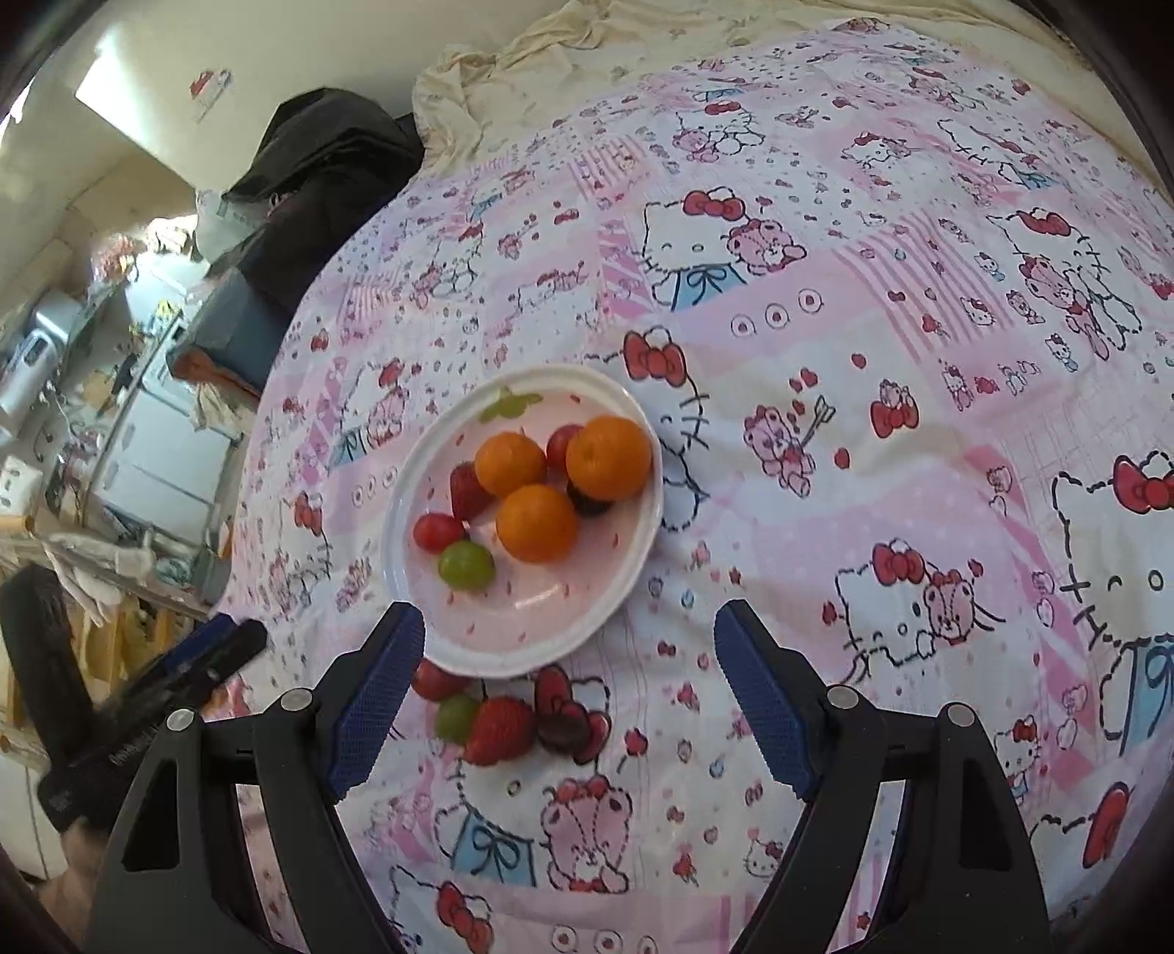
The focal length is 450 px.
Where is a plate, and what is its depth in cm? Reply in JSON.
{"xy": [536, 614], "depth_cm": 24.5}
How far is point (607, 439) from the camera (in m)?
0.214
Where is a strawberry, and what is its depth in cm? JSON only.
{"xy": [503, 723], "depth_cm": 19.8}
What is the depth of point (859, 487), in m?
0.180
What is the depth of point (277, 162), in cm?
75.5
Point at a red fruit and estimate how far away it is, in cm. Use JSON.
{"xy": [470, 498], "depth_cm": 28.4}
